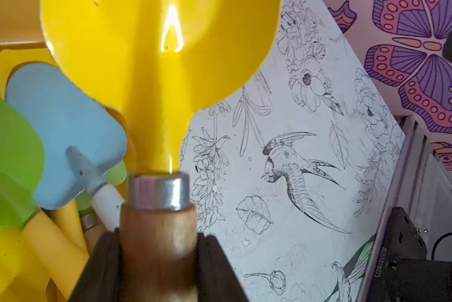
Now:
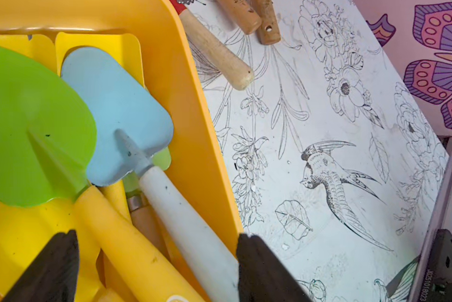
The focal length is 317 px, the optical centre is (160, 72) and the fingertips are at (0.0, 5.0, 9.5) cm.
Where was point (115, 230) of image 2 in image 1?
[62, 255]
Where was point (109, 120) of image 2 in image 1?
[59, 140]
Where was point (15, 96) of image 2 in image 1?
out of view
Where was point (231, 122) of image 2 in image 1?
[192, 124]
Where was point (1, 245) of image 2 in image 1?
out of view
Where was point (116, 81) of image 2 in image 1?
[66, 97]
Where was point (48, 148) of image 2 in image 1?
out of view
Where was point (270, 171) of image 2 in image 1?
[231, 169]
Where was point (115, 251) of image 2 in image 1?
[62, 276]
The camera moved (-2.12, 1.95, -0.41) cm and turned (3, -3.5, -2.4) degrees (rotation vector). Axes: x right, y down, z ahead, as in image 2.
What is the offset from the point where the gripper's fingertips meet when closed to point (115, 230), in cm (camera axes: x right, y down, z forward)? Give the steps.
Same point in image 1: (62, 255)
Lens distortion: small
Corrected for the turn = (62, 255) rotated by (-3, 3.5, 2.4) degrees = (72, 270)
Disparity in x = 72 − 115 = -43 px
Pixels from centre = 72 − 160 = -88 px
Depth = (focal length × move right − pixels from centre × move ahead) ÷ disparity = (317 × (-2.12) − (-88) × (-0.41)) ÷ (-43) = (-672.04 − 36.08) ÷ (-43) = -708.12 ÷ (-43) = 16.5 cm
Right of the camera ≈ -2.3 cm
Down from the camera ≈ 7.7 cm
Offset = (right, down, depth) − fingertips = (-2.3, 7.7, 16.5) − (0.0, 5.0, 9.5) = (-2.3, 2.7, 7.0) cm
If I closed now, would that point be between the fingertips? no
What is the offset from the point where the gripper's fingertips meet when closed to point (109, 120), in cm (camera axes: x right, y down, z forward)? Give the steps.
Same point in image 1: (59, 140)
Lens distortion: small
Corrected for the turn = (59, 140) rotated by (-3, 3.5, 2.4) degrees = (76, 152)
Disparity in x = 76 − 109 = -33 px
Pixels from centre = 76 − 160 = -84 px
Depth = (focal length × move right − pixels from centre × move ahead) ÷ disparity = (317 × (-2.12) − (-84) × (-0.41)) ÷ (-33) = (-672.04 − 34.44) ÷ (-33) = -706.48 ÷ (-33) = 21.4 cm
Right of the camera = (x − centre x) × depth ÷ focal length = (109 − 160) × 21.4 ÷ 317 = -3.4 cm
Down from the camera = (y − centre y) × depth ÷ focal length = (120 − 72) × 21.4 ÷ 317 = 3.2 cm
Offset = (right, down, depth) − fingertips = (-3.4, 3.2, 21.4) − (0.0, 5.0, 9.5) = (-3.4, -1.8, 11.9) cm
If I closed now, would that point be between the fingertips? no
